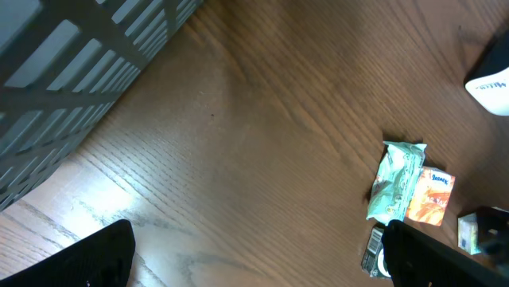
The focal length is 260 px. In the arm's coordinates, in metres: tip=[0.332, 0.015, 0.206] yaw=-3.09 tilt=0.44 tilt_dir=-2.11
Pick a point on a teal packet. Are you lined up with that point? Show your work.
Teal packet: at (398, 174)
Going straight down, the gripper lands at: (208, 155)
Gap right in the picture ~ 0.239 m
Gap up in the picture ~ -0.026 m
Picture right, in the arm's axes = (cos(yaw), sin(yaw)) = (cos(-3.09), sin(-3.09)) = (-0.999, -0.052)
Picture up, in the arm's axes = (-sin(yaw), cos(yaw)) = (0.052, -0.999)
Move = gap right * picture right + gap up * picture up = 0.239 * (-0.999, -0.052) + (-0.026) * (0.052, -0.999) = (-0.240, 0.014) m
New position = tip + move = (0.332, 0.015) + (-0.240, 0.014) = (0.092, 0.029) m
Distance to move = sqrt((-0.240)**2 + 0.014**2) = 0.240 m
Lined up (within 0.02 m)? 0.240 >= 0.02, so no
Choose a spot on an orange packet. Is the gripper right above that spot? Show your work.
Orange packet: at (435, 183)
Going straight down, the gripper lands at: (208, 155)
Gap right in the picture ~ 0.301 m
Gap up in the picture ~ -0.042 m
Picture right, in the arm's axes = (cos(yaw), sin(yaw)) = (cos(-3.09), sin(-3.09)) = (-0.999, -0.052)
Picture up, in the arm's axes = (-sin(yaw), cos(yaw)) = (0.052, -0.999)
Move = gap right * picture right + gap up * picture up = 0.301 * (-0.999, -0.052) + (-0.042) * (0.052, -0.999) = (-0.303, 0.026) m
New position = tip + move = (0.332, 0.015) + (-0.303, 0.026) = (0.029, 0.041) m
Distance to move = sqrt((-0.303)**2 + 0.026**2) = 0.304 m
Lined up (within 0.02 m)? 0.304 >= 0.02, so no
